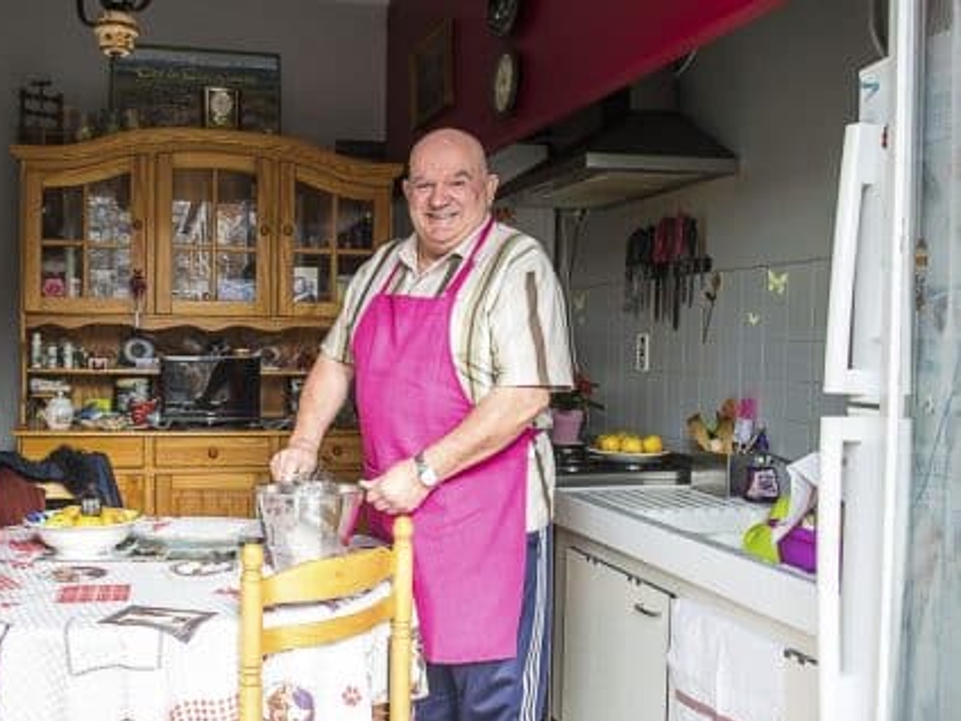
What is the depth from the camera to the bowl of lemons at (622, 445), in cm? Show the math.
Edges: (589, 449), (665, 449)
Real span across the line of sight ~ 22.5 cm
Span in pixels = 665 - 589 = 76 px
Focal length ~ 1070 px
Distance from the camera = focal length * real span / span in pixels = 1070 * 22.5 / 76 = 316.8 cm
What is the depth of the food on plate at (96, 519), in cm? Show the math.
Edges: (45, 516), (139, 516)
Real span across the line of sight ~ 18.3 cm
Span in pixels = 139 - 45 = 94 px
Distance from the camera = focal length * real span / span in pixels = 1070 * 18.3 / 94 = 208.3 cm
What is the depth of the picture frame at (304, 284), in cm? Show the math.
Edges: (305, 266), (305, 302)
Real span across the line of sight ~ 14.9 cm
Span in pixels = 302 - 266 = 36 px
Distance from the camera = focal length * real span / span in pixels = 1070 * 14.9 / 36 = 442.9 cm
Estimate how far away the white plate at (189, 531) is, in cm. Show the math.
Edges: (133, 528), (262, 533)
Real span across the line of sight ~ 26.4 cm
Span in pixels = sqrt((262 - 133)**2 + (533 - 528)**2) = 129 px
Distance from the camera = focal length * real span / span in pixels = 1070 * 26.4 / 129 = 219.0 cm
